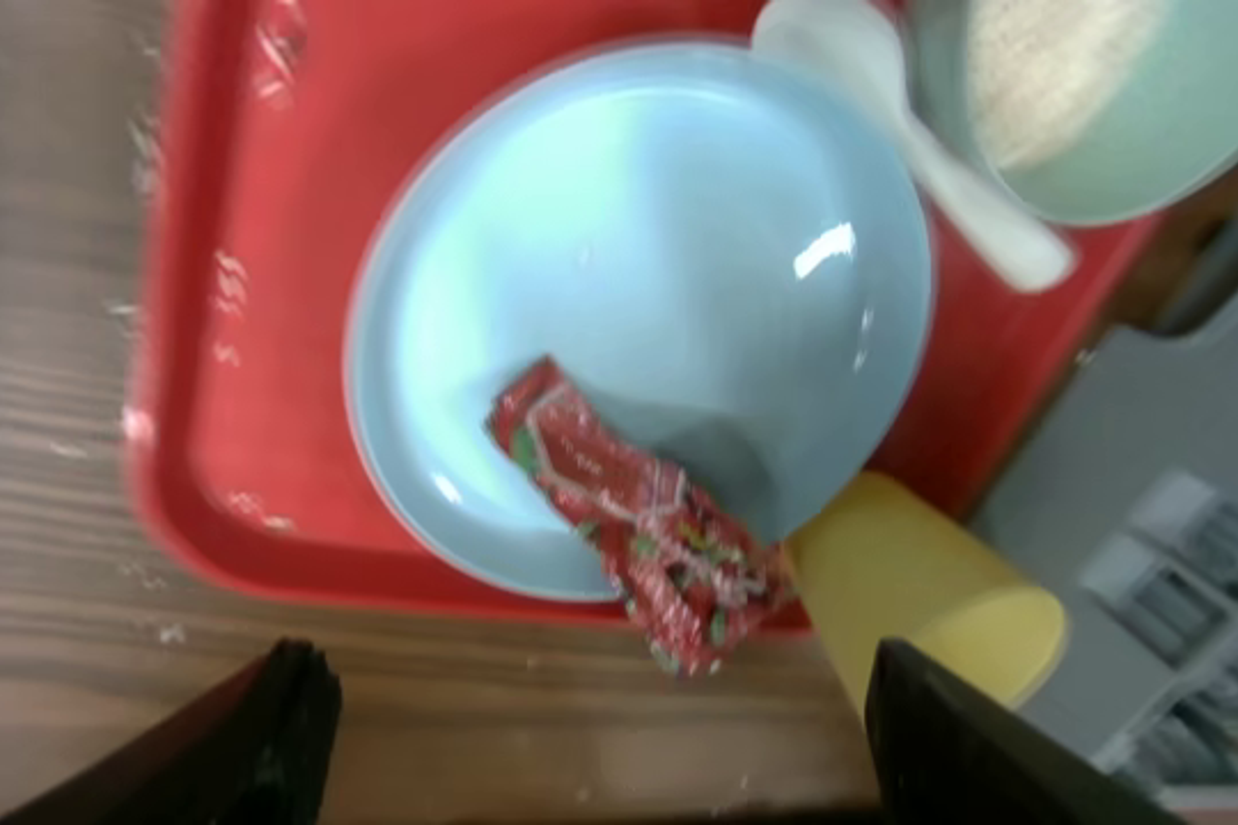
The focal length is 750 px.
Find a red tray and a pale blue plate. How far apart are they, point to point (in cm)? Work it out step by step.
Red tray: pixel (322, 90), depth ≈ 18.4 cm
Pale blue plate: pixel (659, 228), depth ≈ 22.2 cm
Gap across the image ≈ 9.0 cm
Depth gap = 22.2 - 18.4 = 3.8 cm
Distance = √(gap across the image² + depth gap²) = √(9.0² + 3.8²) = 9.8 cm
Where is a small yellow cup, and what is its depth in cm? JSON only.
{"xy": [899, 576], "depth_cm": 24.2}
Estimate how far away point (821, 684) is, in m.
0.382
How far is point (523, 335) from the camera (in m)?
0.229
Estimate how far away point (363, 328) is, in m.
0.203
